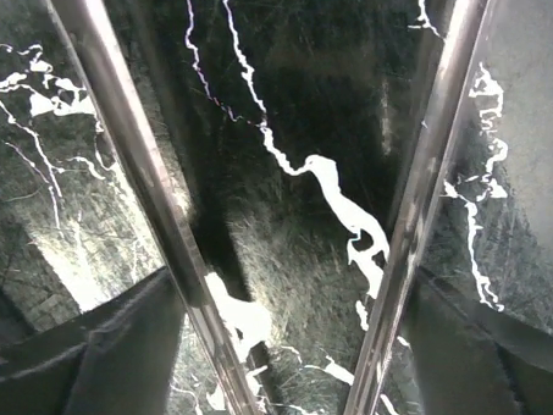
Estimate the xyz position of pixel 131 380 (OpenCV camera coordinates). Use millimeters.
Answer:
(-25, 30, 84)

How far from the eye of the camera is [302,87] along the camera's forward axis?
0.429 feet

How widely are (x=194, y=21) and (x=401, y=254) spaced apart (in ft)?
0.296

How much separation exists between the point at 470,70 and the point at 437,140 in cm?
2.1

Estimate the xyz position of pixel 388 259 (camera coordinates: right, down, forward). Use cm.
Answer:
(3.5, 1.6, 14.9)

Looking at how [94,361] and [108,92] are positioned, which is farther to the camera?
[108,92]

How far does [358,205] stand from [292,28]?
5.3 centimetres

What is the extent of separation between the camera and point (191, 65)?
0.428 ft

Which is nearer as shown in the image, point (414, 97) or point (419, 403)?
point (419, 403)

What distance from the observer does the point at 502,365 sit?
70 millimetres

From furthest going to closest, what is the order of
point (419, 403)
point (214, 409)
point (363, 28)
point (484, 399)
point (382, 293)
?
point (214, 409), point (382, 293), point (363, 28), point (419, 403), point (484, 399)

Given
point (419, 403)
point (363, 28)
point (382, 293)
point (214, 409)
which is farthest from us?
point (214, 409)

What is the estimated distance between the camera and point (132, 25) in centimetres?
12.7

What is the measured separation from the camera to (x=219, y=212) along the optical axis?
146mm

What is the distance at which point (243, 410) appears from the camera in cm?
17.6

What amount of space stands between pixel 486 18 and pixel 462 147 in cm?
3.4

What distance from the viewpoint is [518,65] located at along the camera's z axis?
125 mm

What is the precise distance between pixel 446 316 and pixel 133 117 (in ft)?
0.320

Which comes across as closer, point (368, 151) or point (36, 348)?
point (36, 348)

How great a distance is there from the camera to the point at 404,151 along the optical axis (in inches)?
5.34

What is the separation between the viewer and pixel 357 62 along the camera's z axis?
0.418 feet

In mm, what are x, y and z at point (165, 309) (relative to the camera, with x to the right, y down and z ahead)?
(-24, 22, 105)

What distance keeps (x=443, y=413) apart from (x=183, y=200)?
9.3cm
